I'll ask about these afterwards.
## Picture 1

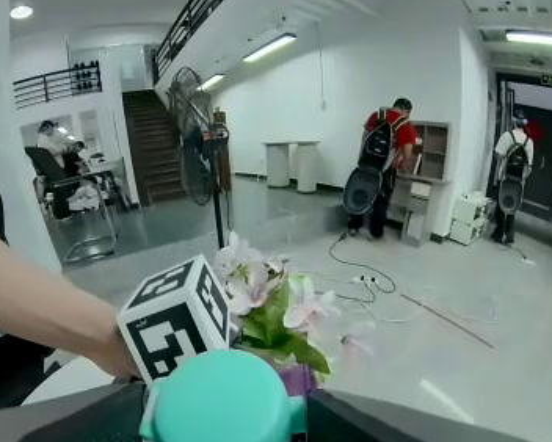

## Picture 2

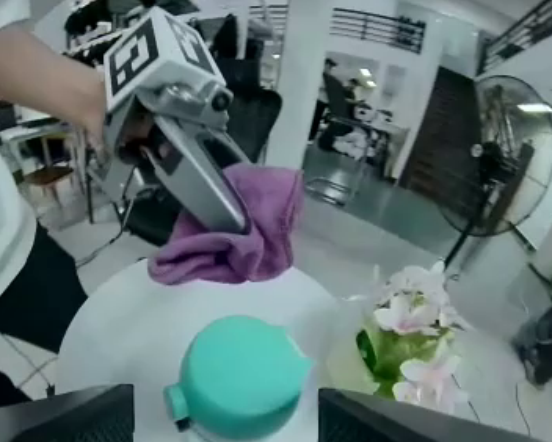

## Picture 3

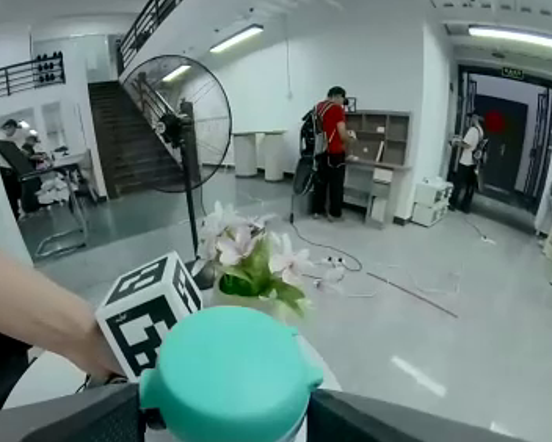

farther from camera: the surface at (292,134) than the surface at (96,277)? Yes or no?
yes
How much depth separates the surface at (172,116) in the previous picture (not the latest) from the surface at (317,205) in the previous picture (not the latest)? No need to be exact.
185 centimeters
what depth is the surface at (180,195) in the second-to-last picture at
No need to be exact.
16 centimeters
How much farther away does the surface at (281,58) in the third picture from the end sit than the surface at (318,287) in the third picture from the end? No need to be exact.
236 centimeters
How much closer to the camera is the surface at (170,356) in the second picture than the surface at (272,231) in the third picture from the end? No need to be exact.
212 centimeters
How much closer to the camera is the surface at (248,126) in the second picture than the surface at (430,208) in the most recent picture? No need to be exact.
171 centimeters
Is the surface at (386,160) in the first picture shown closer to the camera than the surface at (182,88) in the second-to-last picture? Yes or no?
no
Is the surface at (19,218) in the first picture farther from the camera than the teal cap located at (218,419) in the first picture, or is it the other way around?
the surface at (19,218) in the first picture
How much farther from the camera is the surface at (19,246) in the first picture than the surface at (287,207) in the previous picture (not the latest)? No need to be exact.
88 centimeters
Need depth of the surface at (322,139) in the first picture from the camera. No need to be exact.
383 centimeters
